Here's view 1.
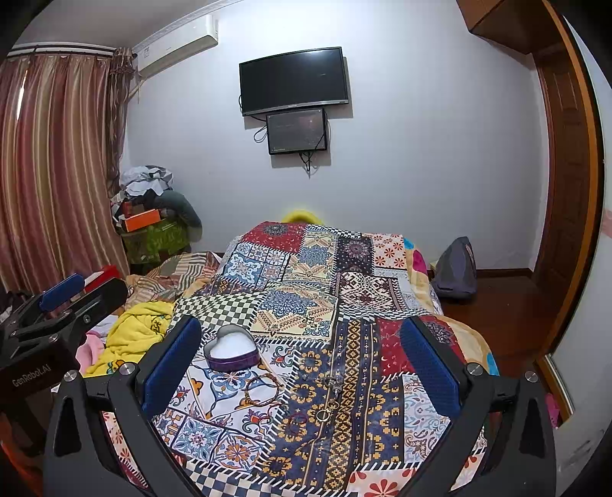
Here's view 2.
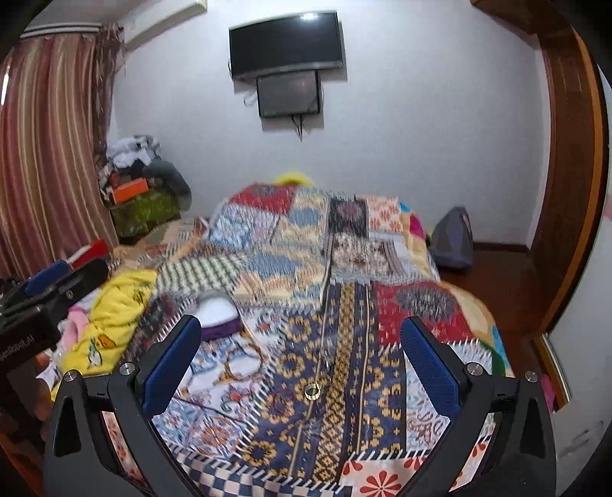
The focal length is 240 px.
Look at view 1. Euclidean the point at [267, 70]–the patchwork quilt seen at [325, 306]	1572 millimeters
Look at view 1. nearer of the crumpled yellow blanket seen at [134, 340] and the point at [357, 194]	The crumpled yellow blanket seen at [134, 340]
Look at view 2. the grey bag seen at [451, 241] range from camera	1285 millimeters
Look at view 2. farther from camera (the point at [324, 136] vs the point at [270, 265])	The point at [324, 136]
